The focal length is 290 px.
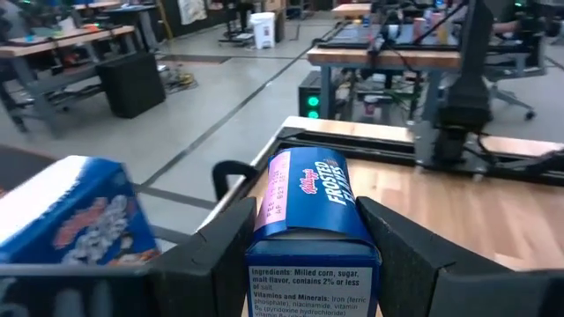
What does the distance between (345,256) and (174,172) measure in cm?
233.7

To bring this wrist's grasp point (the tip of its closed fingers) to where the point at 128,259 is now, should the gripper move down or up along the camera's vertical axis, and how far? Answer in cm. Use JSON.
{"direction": "down", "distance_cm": 4.3}

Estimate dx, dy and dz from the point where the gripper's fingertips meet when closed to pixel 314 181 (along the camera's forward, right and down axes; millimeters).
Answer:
(-7, 1, -12)

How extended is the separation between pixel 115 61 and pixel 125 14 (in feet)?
2.630

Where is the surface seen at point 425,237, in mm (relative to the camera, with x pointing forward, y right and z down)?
(72, 36, 19)

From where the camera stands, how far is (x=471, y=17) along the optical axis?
0.466 metres

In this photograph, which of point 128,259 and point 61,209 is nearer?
point 61,209

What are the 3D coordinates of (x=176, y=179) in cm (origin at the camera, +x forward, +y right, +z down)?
(217.3, -81.6, 14.0)

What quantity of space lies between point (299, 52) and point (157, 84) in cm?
297.1

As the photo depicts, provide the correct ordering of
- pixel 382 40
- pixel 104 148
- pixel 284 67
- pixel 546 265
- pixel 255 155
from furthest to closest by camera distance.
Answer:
1. pixel 284 67
2. pixel 104 148
3. pixel 255 155
4. pixel 382 40
5. pixel 546 265

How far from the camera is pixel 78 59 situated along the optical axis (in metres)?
3.287

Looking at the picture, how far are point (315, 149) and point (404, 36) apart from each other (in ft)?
5.616

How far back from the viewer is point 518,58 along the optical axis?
2.317 m

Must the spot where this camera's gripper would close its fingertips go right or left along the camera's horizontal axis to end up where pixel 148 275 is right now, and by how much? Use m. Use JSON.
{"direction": "left", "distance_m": 0.027}

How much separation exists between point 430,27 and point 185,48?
206.91 inches

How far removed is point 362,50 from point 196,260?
1732mm

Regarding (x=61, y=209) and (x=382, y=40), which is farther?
(x=382, y=40)

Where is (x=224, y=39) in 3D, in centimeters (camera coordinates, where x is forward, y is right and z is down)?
(643.0, -134.5, -275.4)

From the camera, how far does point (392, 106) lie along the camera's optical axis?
2645 millimetres

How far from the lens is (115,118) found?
127.80 inches

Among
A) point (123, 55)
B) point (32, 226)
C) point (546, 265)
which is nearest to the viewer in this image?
point (32, 226)

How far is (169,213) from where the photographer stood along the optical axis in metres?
1.844

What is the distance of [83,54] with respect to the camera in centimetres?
335.9

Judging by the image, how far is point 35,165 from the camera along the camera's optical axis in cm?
242.8

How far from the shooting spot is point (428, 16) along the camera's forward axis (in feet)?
5.616

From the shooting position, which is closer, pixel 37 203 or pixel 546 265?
pixel 37 203

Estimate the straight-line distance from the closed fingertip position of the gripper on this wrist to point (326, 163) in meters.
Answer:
0.020
